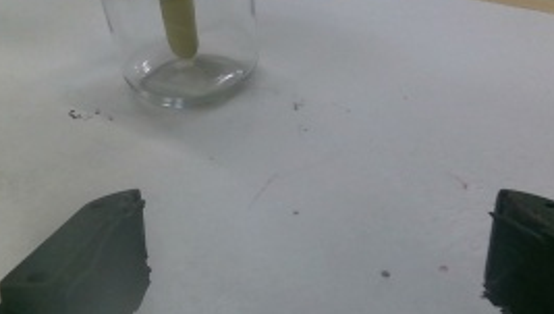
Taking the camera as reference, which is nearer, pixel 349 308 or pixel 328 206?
pixel 349 308

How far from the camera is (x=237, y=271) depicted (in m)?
0.17

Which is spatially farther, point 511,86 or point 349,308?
point 511,86

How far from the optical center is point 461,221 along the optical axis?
184 mm

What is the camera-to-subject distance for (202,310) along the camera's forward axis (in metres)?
0.15

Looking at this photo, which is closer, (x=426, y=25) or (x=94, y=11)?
(x=426, y=25)

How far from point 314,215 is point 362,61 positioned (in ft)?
0.49

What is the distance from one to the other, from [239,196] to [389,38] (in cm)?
19.1

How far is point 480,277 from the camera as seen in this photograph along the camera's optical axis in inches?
6.36

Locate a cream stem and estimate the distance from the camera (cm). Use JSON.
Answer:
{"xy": [179, 23], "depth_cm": 23.4}

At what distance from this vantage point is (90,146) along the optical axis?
239mm

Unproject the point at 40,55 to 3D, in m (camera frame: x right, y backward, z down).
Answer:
(-0.174, -0.334, -0.075)

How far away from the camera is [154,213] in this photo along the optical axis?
197 millimetres

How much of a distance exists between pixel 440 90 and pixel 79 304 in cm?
24.7

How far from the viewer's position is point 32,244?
0.18 meters

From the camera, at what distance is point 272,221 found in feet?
0.62

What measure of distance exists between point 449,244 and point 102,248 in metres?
0.14

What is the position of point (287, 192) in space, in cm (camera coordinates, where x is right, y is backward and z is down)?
(0.5, -20.4, 1.6)
